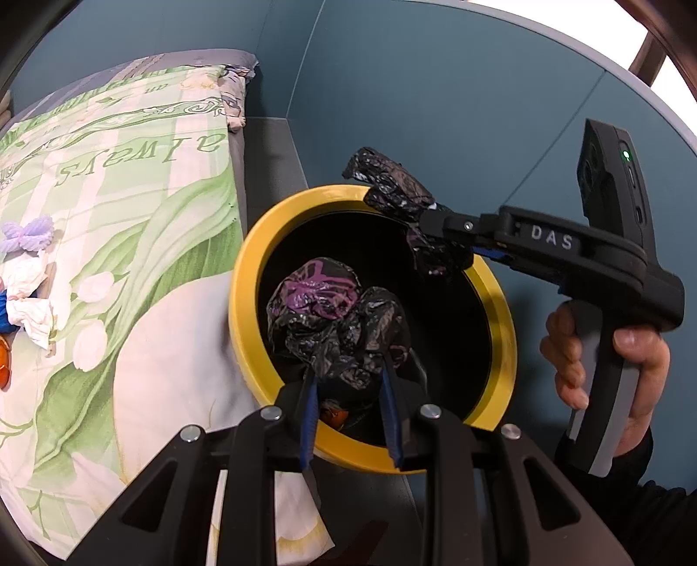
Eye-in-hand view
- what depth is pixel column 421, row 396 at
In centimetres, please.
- Roughly 8.8 centimetres from the viewpoint.
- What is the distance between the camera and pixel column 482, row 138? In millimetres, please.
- 330 millimetres or so.
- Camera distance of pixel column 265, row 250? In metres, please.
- Approximately 0.198 metres.
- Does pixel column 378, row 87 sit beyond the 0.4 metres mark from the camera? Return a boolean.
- true
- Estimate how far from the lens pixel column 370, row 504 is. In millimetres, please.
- Around 552 millimetres.
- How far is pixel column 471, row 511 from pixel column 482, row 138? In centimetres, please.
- Roughly 45.4 centimetres.
